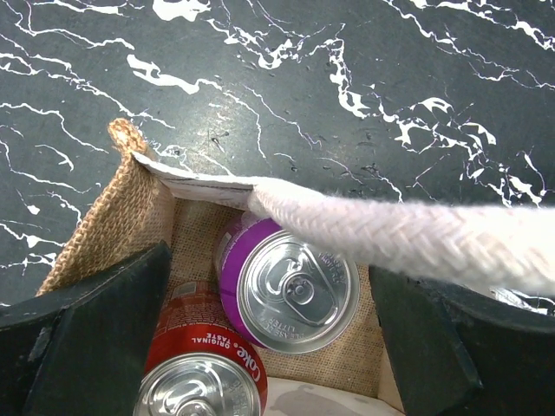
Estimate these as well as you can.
the red Coke can @ (204, 377) left/right of gripper = left
closer to gripper tips (the bag @ (131, 209), the purple can @ (290, 287)) = the purple can
